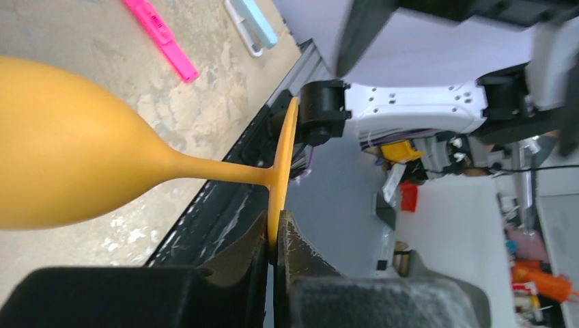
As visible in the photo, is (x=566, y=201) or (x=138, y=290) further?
(x=566, y=201)

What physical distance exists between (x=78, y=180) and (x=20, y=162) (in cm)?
1.8

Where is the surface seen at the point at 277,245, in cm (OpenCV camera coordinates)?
(-0.5, 2.6, 9.8)

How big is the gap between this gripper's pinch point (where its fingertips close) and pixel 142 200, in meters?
0.246

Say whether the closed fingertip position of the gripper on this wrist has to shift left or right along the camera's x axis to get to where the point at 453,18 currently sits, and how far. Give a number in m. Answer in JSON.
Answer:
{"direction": "right", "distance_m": 0.096}

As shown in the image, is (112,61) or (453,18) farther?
(112,61)

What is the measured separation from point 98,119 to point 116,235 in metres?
0.234

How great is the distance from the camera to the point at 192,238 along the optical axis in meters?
0.368

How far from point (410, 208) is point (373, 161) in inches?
96.15

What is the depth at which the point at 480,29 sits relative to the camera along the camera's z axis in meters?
0.545

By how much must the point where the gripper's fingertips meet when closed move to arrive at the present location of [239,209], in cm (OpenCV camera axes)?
(-7.1, 3.7, 28.3)

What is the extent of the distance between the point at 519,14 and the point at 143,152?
0.207m

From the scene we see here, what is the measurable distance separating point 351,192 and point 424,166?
30.29 inches

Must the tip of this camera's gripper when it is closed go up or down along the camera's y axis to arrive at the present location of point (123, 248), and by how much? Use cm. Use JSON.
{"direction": "down", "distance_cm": 6.1}

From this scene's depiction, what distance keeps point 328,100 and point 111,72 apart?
0.272m

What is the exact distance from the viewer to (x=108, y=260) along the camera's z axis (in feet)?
0.961

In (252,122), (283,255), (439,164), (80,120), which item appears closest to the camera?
(283,255)

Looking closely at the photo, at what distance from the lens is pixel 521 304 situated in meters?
2.231

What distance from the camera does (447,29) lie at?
568mm

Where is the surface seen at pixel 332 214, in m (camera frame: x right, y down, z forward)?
(0.083, 0.102, 0.633)

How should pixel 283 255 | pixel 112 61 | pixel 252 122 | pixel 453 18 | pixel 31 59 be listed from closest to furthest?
pixel 283 255, pixel 453 18, pixel 31 59, pixel 112 61, pixel 252 122

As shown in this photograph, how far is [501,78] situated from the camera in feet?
1.303

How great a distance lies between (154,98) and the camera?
36.3 cm

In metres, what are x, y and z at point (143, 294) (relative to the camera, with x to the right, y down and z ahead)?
(-0.017, 0.014, 0.033)

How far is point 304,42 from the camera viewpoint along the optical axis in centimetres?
70.2

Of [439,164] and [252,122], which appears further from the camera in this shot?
[439,164]

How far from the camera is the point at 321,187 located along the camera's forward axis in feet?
2.027
